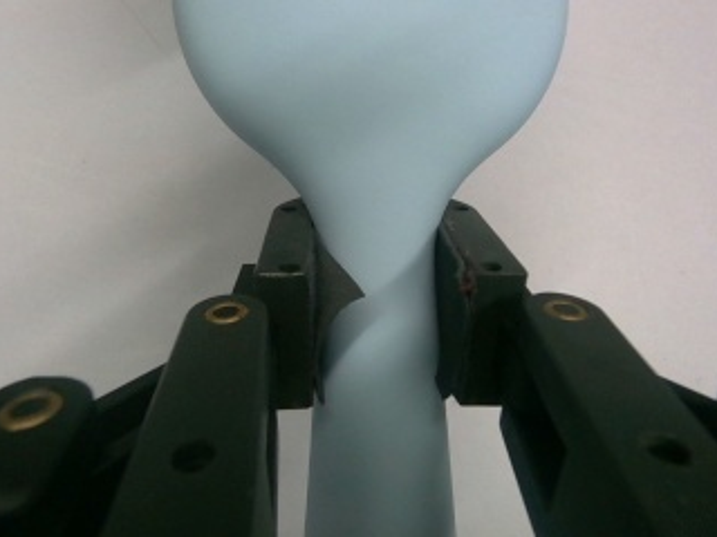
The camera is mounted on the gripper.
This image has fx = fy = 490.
estimated 3D distance, the spot at <415, 191> to the spot at <355, 479> - 55 millimetres
the spot at <413, 240> vs the spot at <187, 265> closest - the spot at <413, 240>
far object the spot at <95, 34> vs the spot at <278, 77> - the spot at <95, 34>
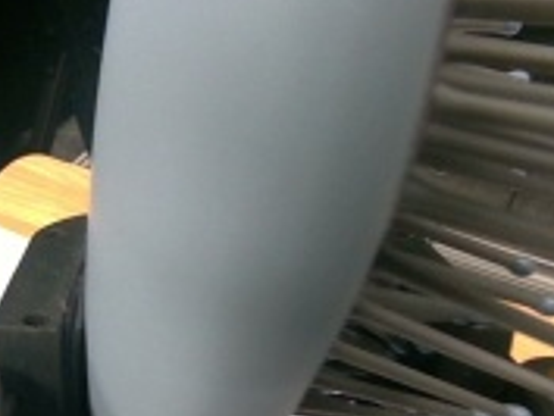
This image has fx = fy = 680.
estimated 3D distance, the spot at <408, 261> to the spot at <54, 35> - 1466 millimetres
the spot at <57, 51> vs the spot at <446, 276> closest - the spot at <446, 276>
far object the spot at <54, 35> vs the spot at <133, 373> - the spot at <54, 35>
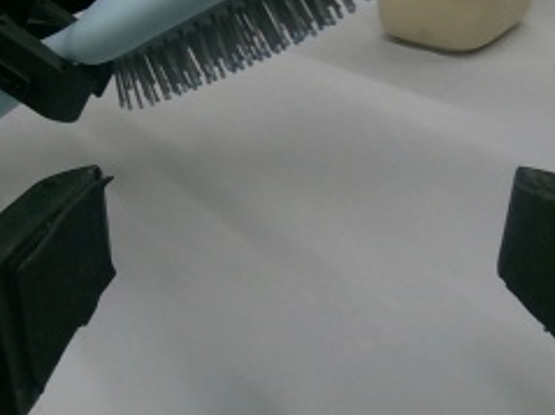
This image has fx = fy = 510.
estimated 3D distance, the spot at <354, 119> to the spot at <381, 170> - 49 millimetres
the spot at <381, 170> vs the spot at <481, 277> closest - the spot at <481, 277>
far object the spot at <3, 228> vs the spot at <400, 270> - the spot at <400, 270>
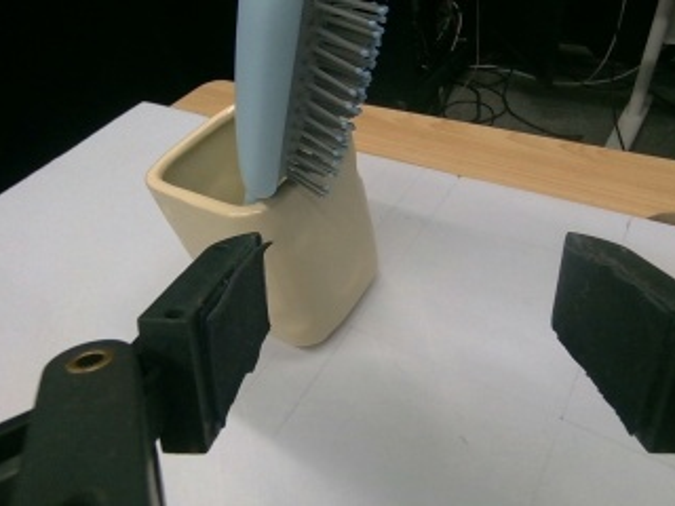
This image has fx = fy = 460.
estimated 3D distance, the spot at <106, 30> to the spot at <311, 361> - 1104 millimetres
the spot at <106, 30> vs the spot at <311, 361> closest - the spot at <311, 361>
far object the spot at <342, 123> vs the spot at <186, 462> - the spot at <186, 462>
